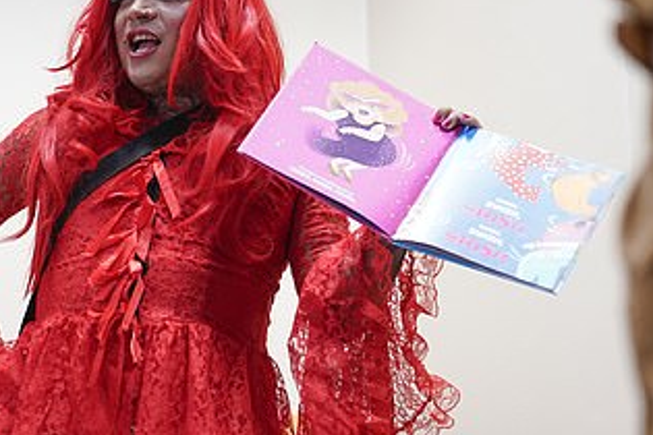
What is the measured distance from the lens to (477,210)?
2.33 metres

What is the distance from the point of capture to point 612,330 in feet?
12.9

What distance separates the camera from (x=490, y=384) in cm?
444

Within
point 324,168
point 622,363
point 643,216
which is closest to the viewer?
point 643,216

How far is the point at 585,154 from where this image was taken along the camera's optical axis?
4.06 m

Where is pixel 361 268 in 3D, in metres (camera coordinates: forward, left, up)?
(2.46, -0.05, -0.07)

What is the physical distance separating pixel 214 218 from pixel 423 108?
0.32 meters

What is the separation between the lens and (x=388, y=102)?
8.21 ft

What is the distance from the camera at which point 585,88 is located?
13.5ft

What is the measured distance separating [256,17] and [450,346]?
6.73ft

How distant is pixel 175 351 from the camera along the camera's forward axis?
97.0 inches

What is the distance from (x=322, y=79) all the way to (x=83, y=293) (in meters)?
0.42

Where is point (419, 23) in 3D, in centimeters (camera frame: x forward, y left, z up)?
(494, -24, 50)

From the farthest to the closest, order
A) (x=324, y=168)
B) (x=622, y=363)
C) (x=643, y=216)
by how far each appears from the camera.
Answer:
(x=622, y=363), (x=324, y=168), (x=643, y=216)

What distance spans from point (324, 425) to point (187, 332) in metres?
0.22

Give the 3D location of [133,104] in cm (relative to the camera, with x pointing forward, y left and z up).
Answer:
(275, 28, 16)

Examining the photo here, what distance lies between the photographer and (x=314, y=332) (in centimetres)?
247

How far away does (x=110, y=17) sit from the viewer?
277 centimetres

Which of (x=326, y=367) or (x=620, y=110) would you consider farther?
(x=620, y=110)

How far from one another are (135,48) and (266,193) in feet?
0.98

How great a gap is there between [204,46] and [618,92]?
1558mm

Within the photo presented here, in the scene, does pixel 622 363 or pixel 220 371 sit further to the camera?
pixel 622 363

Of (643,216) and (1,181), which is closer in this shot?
(643,216)
